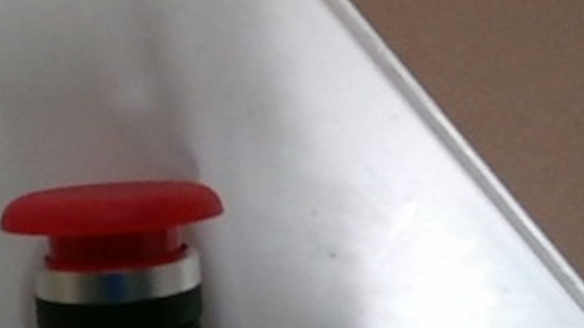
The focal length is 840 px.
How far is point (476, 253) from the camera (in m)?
0.17
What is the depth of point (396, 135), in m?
0.17
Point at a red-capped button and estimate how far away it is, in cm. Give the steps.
Pixel: (100, 224)
Endpoints: (7, 231), (192, 222)
Apparent span = √((192 − 7)² + (231 − 222)²) = 185 px
Real span ≈ 3.2 cm
Depth = focal length × real span ÷ apparent span = 840 × 3.2 ÷ 185 = 14.5 cm
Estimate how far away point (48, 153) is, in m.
0.17
